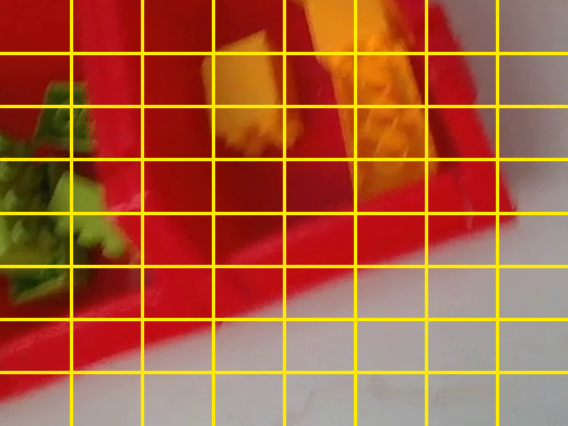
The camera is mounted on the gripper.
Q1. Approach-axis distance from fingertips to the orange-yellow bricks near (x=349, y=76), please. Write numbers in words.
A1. eighteen centimetres

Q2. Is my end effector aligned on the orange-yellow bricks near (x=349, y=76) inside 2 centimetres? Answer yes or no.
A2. no

